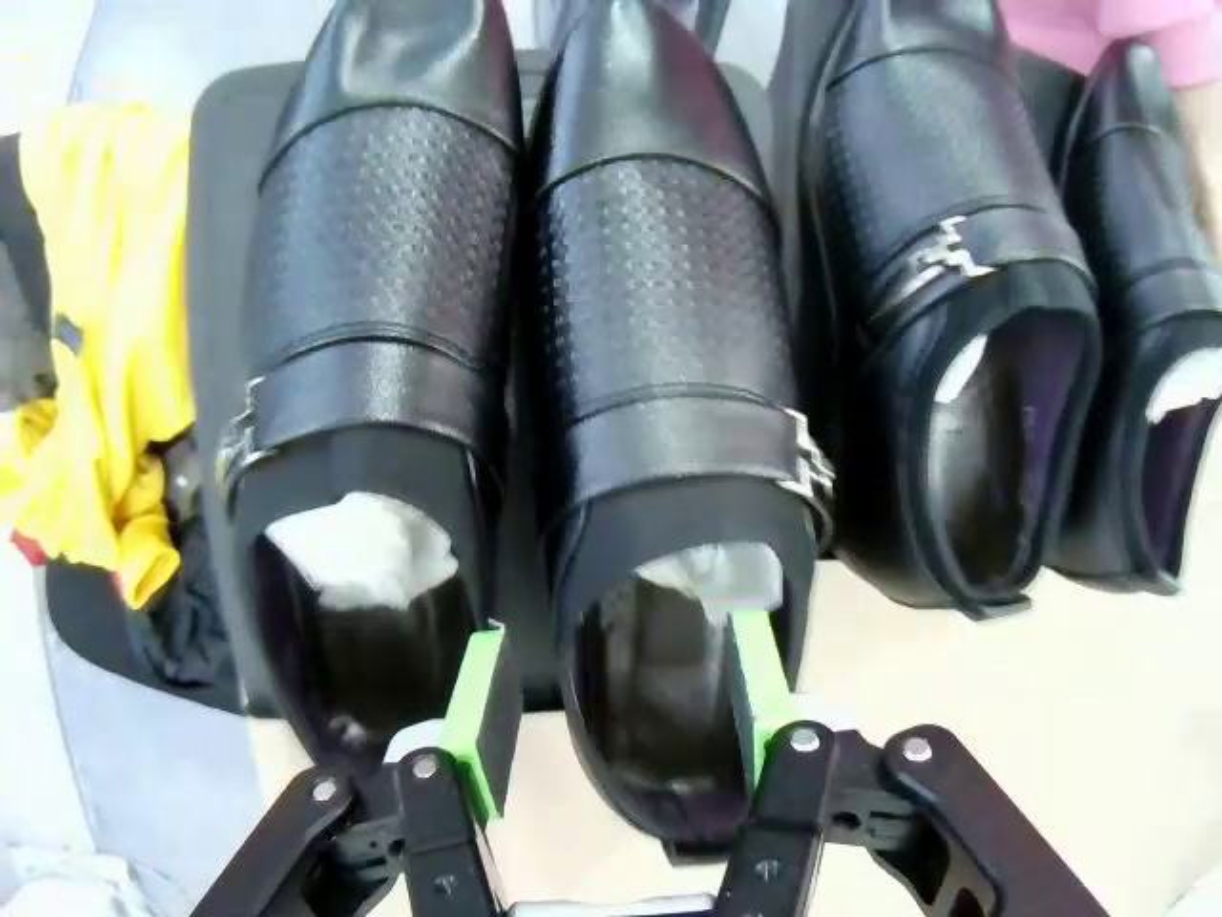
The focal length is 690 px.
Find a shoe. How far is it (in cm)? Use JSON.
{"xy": [684, 482], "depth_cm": 15.5}
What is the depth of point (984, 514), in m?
0.235
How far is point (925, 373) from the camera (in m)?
0.204
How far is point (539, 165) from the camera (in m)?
0.193
